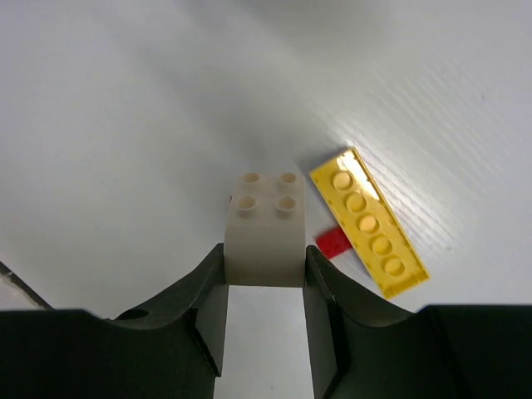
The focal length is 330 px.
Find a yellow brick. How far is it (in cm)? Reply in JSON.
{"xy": [353, 197], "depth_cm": 20.0}
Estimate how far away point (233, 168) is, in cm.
23.5
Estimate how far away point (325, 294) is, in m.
0.09
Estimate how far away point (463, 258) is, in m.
0.23
